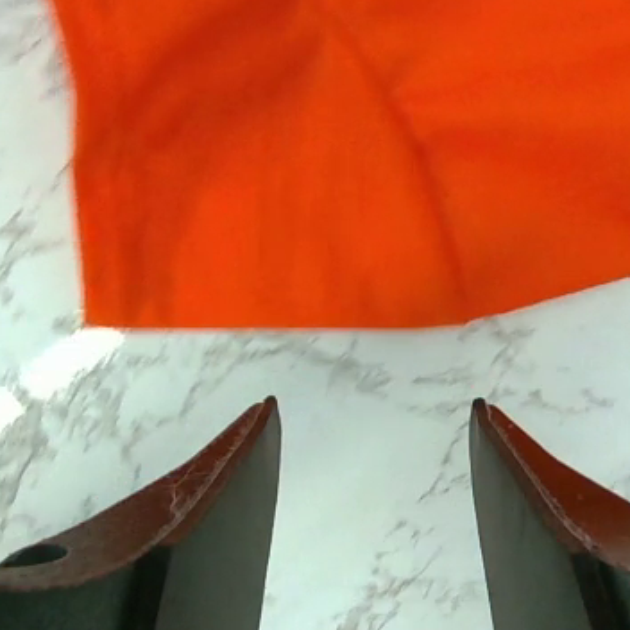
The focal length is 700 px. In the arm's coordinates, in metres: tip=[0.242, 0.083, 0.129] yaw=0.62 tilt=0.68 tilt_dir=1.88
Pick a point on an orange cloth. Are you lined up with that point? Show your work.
Orange cloth: pixel (371, 111)
Going straight down, the gripper lands at: (299, 318)
Gap right in the image ≈ 0.027 m
Gap up in the image ≈ 0.074 m
Image right, in the arm's axes = (cos(yaw), sin(yaw)) = (cos(0.62), sin(0.62)) = (0.814, 0.581)
Image up, in the arm's axes = (-sin(yaw), cos(yaw)) = (-0.581, 0.814)
Move = gap right × image right + gap up × image up = 0.027 × (0.814, 0.581) + 0.074 × (-0.581, 0.814) = (-0.021, 0.076) m
Goal = tip + move = (0.242, 0.083) + (-0.021, 0.076) = (0.221, 0.159) m
Distance to move = √((-0.021)² + 0.076²) = 0.079 m
Lined up (within 0.02 m)? 0.079 ≥ 0.02, so no
